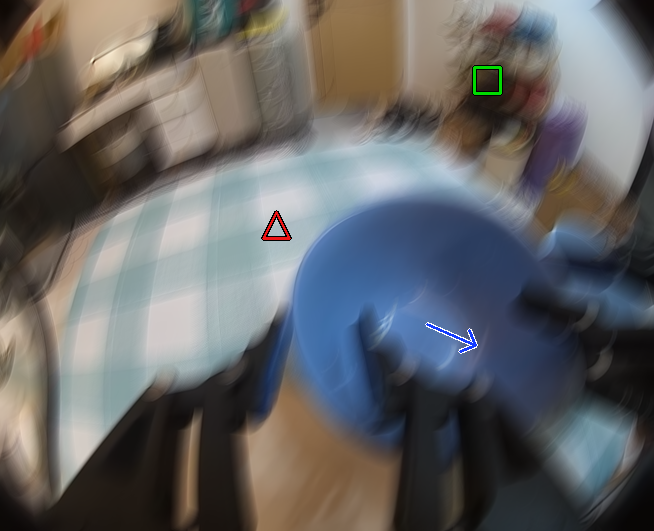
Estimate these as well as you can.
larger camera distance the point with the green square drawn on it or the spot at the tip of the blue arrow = the point with the green square drawn on it
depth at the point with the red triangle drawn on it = 13.5 inches
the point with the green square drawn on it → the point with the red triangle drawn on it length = 83.3 inches
